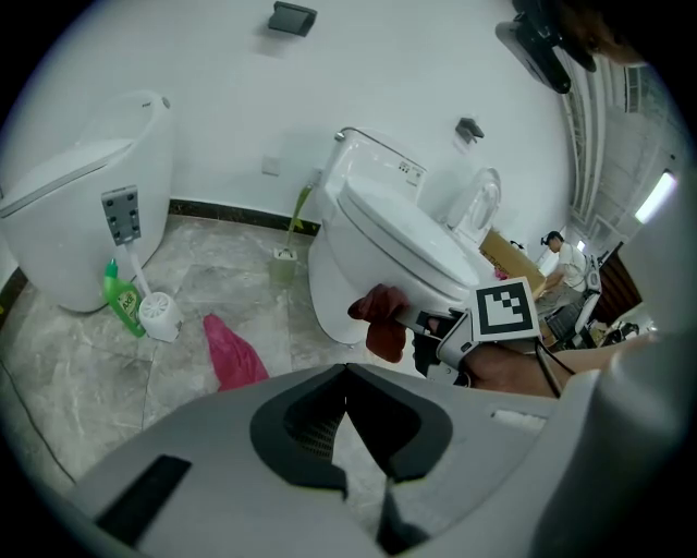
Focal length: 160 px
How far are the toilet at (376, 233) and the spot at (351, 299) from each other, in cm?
24.6 cm
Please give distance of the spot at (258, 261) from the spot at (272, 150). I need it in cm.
54.7 cm
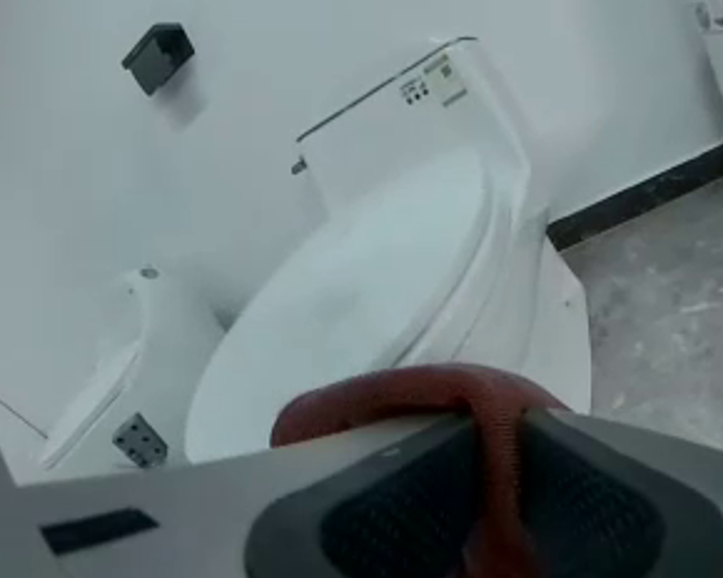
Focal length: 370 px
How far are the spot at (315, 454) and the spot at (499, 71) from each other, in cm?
92.5 cm
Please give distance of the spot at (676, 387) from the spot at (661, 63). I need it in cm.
76.5 cm
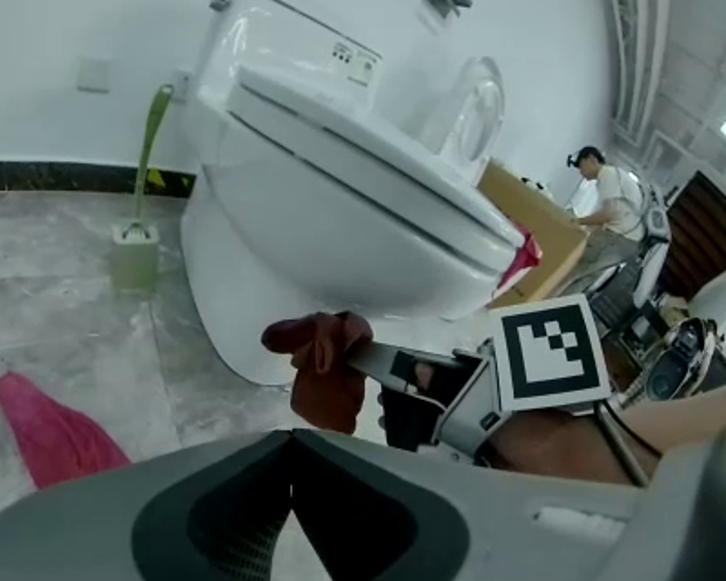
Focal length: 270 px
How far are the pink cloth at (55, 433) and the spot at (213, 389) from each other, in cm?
25.5 cm
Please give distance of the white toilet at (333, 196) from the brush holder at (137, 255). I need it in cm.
45.9 cm
